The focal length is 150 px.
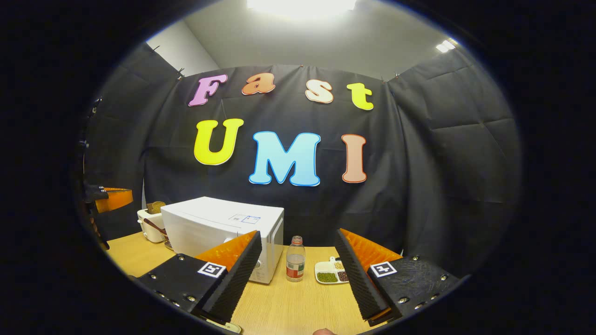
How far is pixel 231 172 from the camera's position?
82.9cm

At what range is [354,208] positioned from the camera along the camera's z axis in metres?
0.800

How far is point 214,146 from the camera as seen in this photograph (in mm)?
836

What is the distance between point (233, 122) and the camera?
0.850 meters

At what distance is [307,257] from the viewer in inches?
22.78

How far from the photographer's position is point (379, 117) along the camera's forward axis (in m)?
0.831

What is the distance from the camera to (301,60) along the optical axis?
1.008 meters

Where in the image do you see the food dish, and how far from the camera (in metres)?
(331, 272), 0.448 metres

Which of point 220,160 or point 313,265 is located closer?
point 313,265

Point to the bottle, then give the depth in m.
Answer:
[295,265], 0.379 m

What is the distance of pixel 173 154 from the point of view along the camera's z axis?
0.788 meters

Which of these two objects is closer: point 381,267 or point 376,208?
point 381,267

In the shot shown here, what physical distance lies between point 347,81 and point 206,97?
1.070 m

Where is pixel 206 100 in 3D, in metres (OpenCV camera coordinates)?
(-0.695, -0.607, 0.864)

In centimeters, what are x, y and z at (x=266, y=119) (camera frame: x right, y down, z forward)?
(-20.0, -35.9, 86.6)

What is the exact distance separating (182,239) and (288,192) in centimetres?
60.0

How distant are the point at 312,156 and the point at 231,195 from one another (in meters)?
0.542

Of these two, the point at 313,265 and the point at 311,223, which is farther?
the point at 311,223

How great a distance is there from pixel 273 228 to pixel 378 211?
652mm
